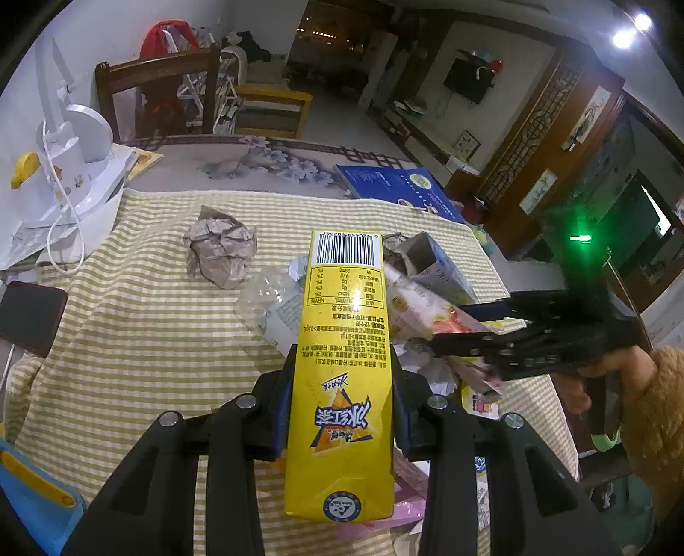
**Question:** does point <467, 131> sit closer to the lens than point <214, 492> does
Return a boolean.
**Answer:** false

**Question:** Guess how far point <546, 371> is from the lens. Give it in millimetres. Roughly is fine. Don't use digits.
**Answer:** one hundred twenty-six millimetres

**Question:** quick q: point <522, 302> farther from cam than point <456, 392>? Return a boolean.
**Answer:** false

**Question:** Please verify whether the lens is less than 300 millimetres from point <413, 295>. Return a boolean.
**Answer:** true

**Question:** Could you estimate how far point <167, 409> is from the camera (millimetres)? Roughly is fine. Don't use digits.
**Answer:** one hundred seventy-three millimetres

